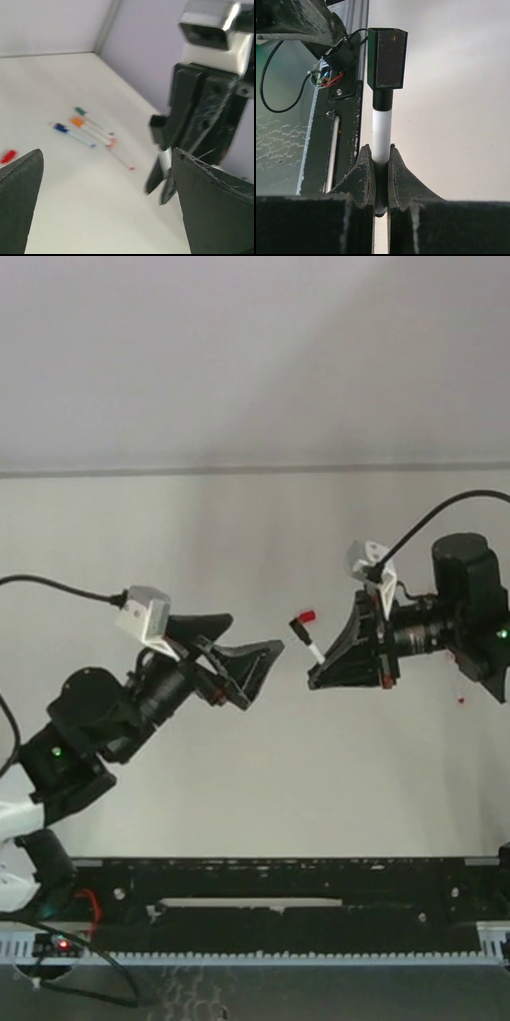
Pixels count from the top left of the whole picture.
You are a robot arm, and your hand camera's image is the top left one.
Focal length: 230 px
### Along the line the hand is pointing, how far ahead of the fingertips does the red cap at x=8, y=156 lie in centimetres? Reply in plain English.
Approximately 15.0 cm.

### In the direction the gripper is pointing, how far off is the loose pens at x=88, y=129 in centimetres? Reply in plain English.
The loose pens at x=88, y=129: 27.8 cm.

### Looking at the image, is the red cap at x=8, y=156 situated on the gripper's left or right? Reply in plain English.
Should be left.

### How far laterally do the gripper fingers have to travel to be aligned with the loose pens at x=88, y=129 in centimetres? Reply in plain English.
My estimate is 5.1 cm to the left.

